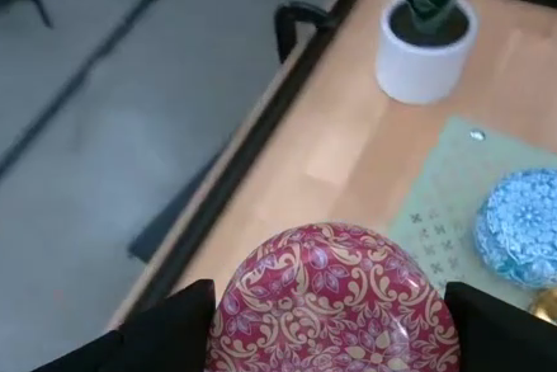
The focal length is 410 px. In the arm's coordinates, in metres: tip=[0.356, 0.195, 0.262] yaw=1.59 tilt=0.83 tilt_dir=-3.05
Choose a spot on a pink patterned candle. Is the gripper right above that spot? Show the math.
Pink patterned candle: at (331, 332)
Where the gripper would land: (328, 299)
Offset right in the picture ≈ 0.001 m
Offset up in the picture ≈ -0.011 m
Picture right, in the arm's axes = (cos(yaw), sin(yaw)) = (cos(1.59), sin(1.59)) = (-0.019, 1.000)
Picture up, in the arm's axes = (-sin(yaw), cos(yaw)) = (-1.000, -0.019)
Move = offset right · picture right + offset up · picture up = 0.001 · (-0.019, 1.000) + (-0.011) · (-1.000, -0.019) = (0.011, 0.001) m
Goal = tip + move = (0.356, 0.195) + (0.011, 0.001) = (0.367, 0.196) m
Length of the move = √(0.011² + 0.001²) = 0.011 m
Lined up (within 0.02 m)? 0.011 < 0.02, so yes
